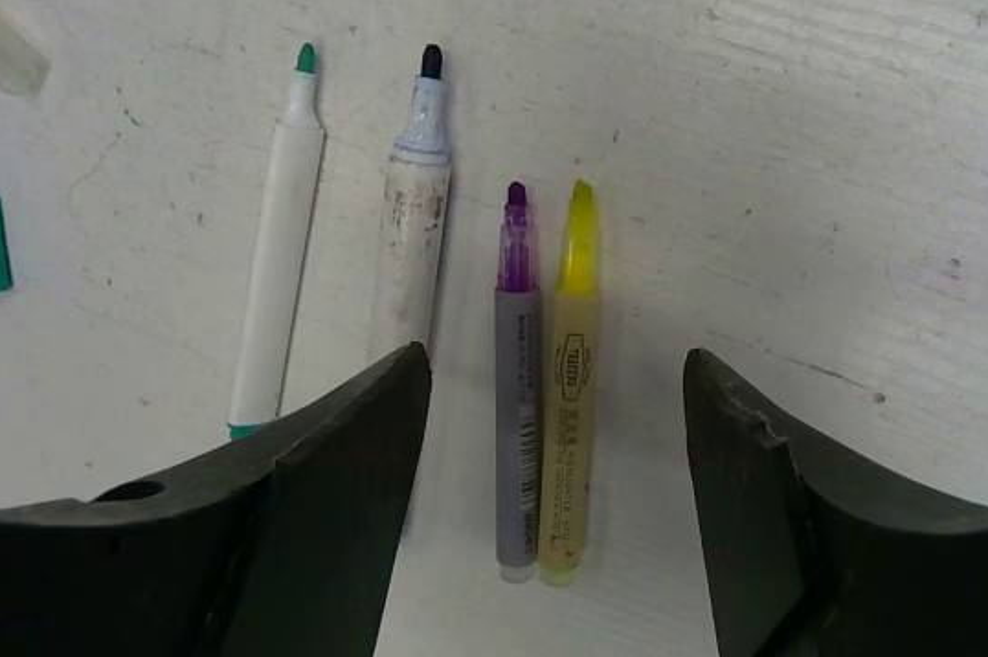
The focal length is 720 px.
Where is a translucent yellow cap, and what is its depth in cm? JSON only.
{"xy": [581, 233], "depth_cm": 16.8}
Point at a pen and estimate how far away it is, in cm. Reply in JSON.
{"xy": [570, 412], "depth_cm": 17.7}
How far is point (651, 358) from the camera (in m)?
0.177
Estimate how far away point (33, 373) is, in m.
0.232
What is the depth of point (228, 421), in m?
0.199
